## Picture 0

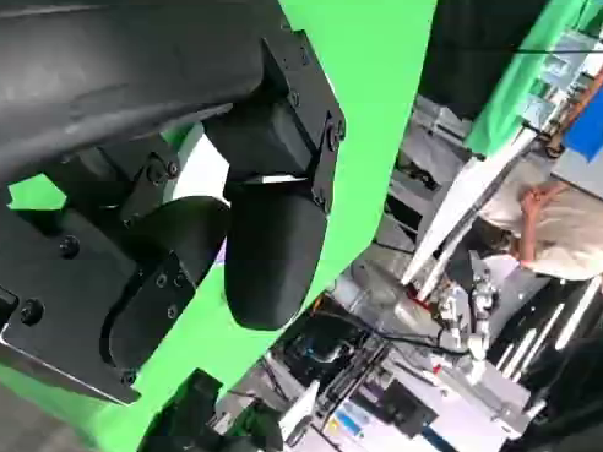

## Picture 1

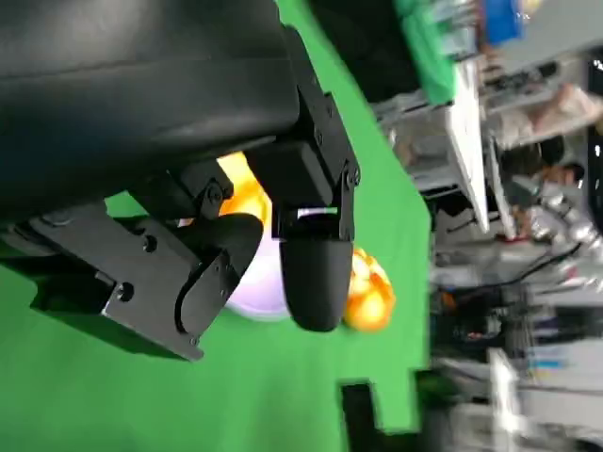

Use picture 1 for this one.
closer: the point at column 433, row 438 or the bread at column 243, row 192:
The point at column 433, row 438
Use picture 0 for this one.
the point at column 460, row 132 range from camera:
1.1 m
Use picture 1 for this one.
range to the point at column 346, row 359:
0.4 m
